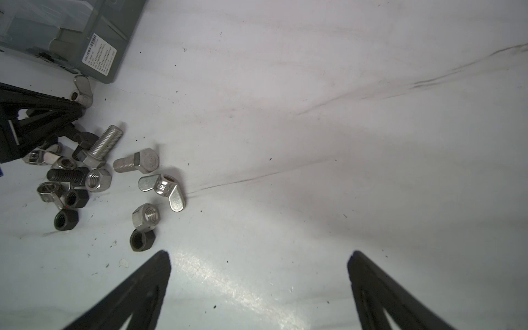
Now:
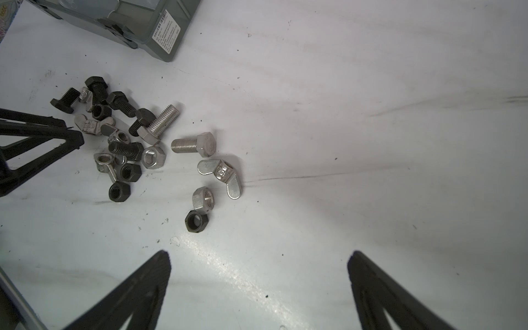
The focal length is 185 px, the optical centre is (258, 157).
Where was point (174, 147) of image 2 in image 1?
[116, 167]
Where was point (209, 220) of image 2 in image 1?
[156, 236]
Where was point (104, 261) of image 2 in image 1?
[53, 295]
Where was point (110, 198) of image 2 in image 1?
[56, 228]
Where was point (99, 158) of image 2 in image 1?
[42, 188]
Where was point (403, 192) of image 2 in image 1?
[332, 183]
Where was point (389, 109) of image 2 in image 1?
[314, 106]
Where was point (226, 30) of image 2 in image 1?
[163, 47]
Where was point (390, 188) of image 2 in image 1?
[321, 181]
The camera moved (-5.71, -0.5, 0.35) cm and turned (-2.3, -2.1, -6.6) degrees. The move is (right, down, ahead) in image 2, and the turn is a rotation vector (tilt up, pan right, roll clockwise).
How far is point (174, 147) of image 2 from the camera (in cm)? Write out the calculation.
In image 1: (116, 167)
Lens distortion: small
Without the rotation = (116, 167) rotated by (2.3, 2.1, 6.6) degrees = (127, 144)
Shift in x = 127 - 174 = -47 px
Pixels from centre = 127 - 258 = -131 px
Depth = (focal length * move right - pixels from centre * move ahead) / shift = (185 * (-5.71) - (-131) * 0.35) / (-47) = (-1056.35 - (-45.85)) / (-47) = -1010.5 / (-47) = 21.5 cm
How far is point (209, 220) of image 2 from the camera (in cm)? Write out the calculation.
In image 1: (156, 236)
Lens distortion: small
Without the rotation = (156, 236) rotated by (2.3, 2.1, 6.6) degrees = (158, 215)
Shift in x = 158 - 209 = -51 px
Pixels from centre = 158 - 258 = -100 px
Depth = (focal length * move right - pixels from centre * move ahead) / shift = (185 * (-5.71) - (-100) * 0.35) / (-51) = (-1056.35 - (-35)) / (-51) = -1021.35 / (-51) = 20.0 cm
